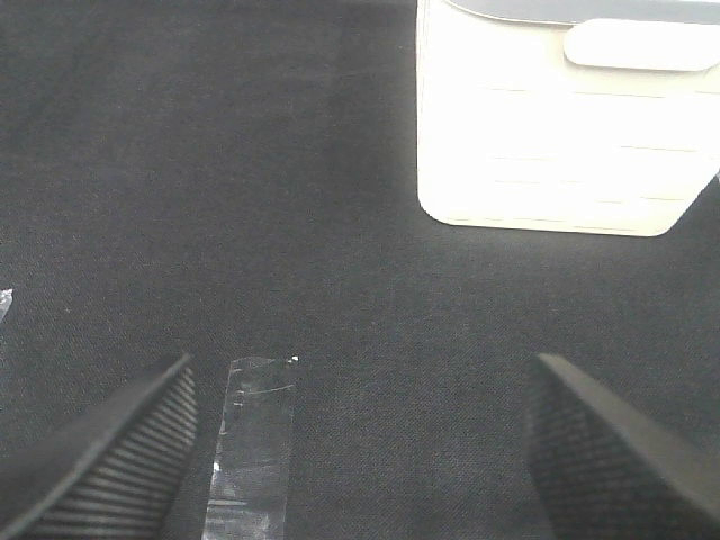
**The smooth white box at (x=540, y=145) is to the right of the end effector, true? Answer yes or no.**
Yes.

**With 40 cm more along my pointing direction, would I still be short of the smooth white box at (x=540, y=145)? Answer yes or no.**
No.

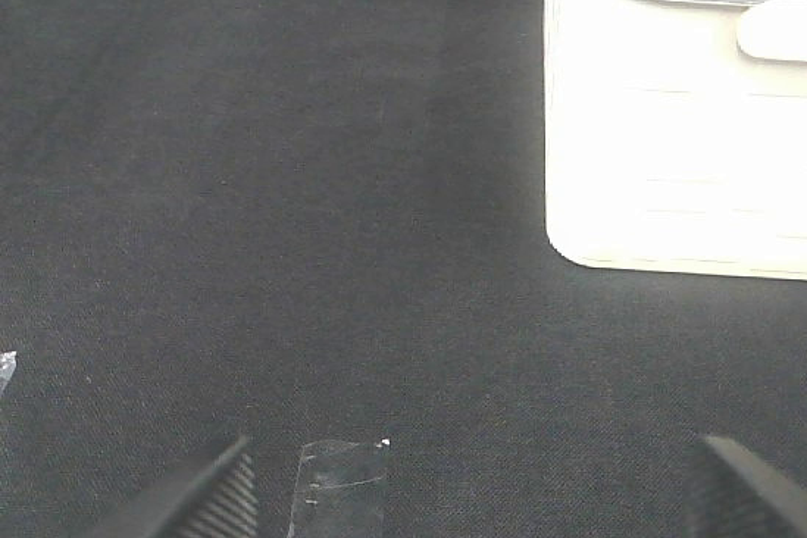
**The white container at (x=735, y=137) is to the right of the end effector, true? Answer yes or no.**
Yes.

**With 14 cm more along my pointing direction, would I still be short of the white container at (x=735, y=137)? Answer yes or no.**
Yes.

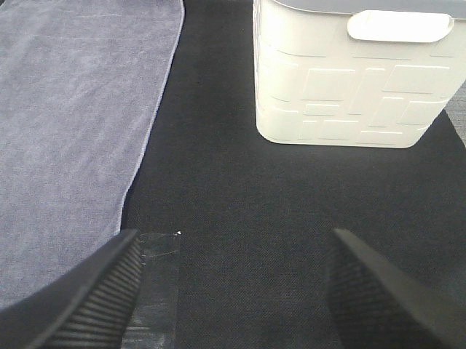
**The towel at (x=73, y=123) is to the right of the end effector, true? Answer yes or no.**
No.

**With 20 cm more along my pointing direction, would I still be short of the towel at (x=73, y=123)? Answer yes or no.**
Yes.

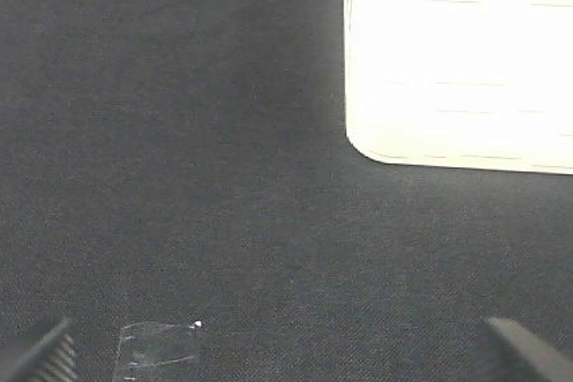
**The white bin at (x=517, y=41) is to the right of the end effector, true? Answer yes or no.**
Yes.

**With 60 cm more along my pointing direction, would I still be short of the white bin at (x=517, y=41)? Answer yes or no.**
No.

